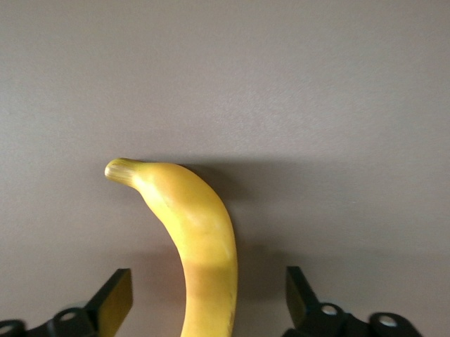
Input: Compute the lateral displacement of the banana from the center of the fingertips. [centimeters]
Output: 1.0 left
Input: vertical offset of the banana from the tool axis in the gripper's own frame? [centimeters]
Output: 3.8 up
